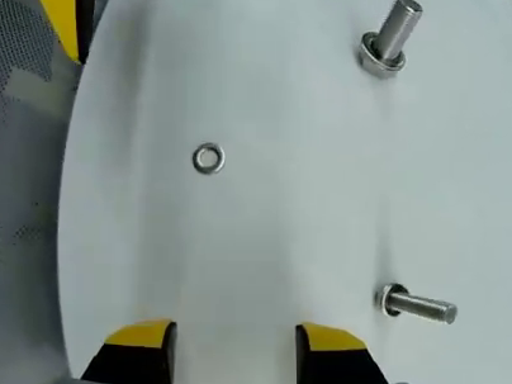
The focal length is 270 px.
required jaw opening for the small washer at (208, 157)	0.02 m.
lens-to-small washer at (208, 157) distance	0.16 m.
